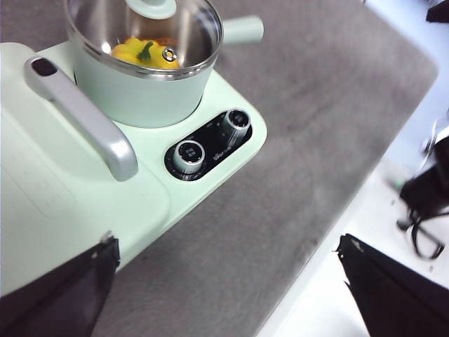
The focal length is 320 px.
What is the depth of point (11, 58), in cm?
32.6
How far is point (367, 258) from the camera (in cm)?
9.8
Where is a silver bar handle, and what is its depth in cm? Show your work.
Position in the image: (84, 116)
Opposite edges: (29, 59), (135, 173)
Apparent size = √((135 − 29)² + (173 − 59)²) = 156 px
Physical size ≈ 14.2 cm
Depth = focal length × physical size ÷ apparent size = 320 × 14.2 ÷ 156 = 29.1 cm
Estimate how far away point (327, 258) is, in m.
0.427
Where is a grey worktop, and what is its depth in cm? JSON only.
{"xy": [316, 126], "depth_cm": 54.1}
